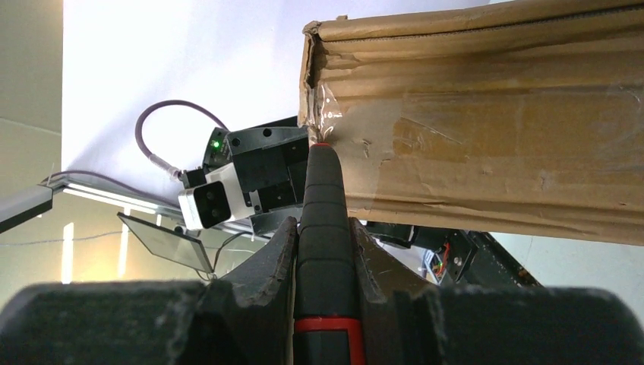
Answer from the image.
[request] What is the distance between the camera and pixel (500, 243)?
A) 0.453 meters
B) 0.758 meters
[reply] A
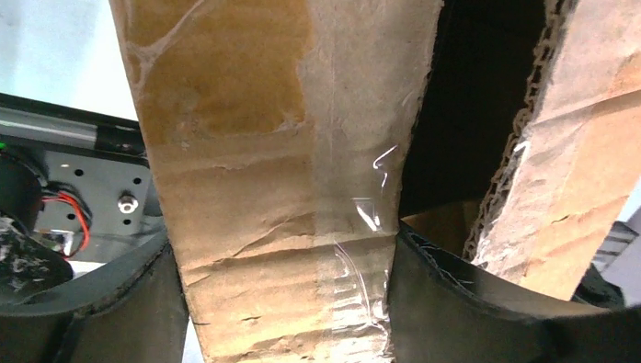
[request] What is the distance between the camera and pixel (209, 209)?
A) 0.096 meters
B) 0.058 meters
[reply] A
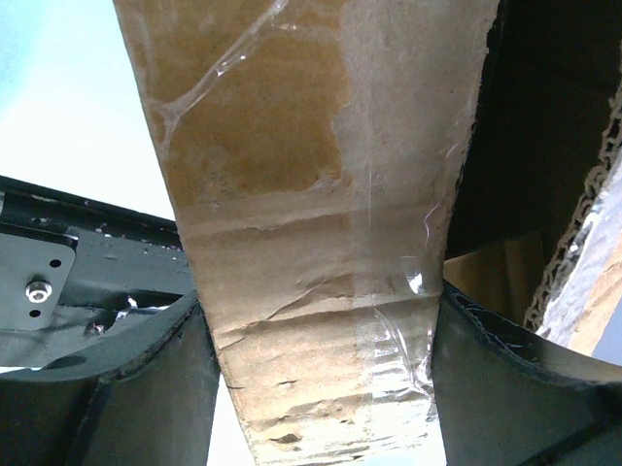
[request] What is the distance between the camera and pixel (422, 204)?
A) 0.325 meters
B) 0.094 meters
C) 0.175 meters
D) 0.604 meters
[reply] B
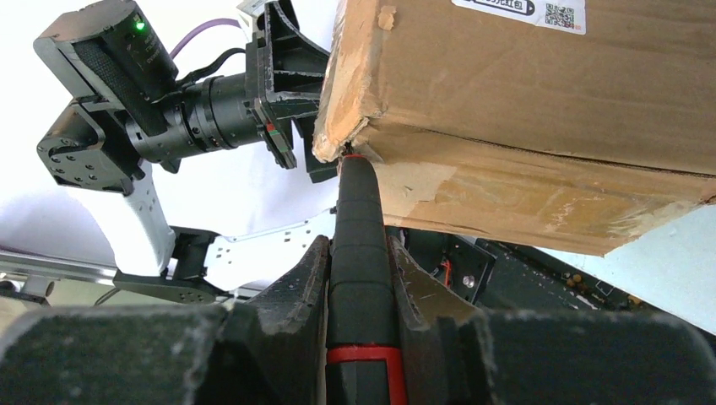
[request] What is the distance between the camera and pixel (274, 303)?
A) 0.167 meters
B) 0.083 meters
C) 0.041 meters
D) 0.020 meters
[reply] B
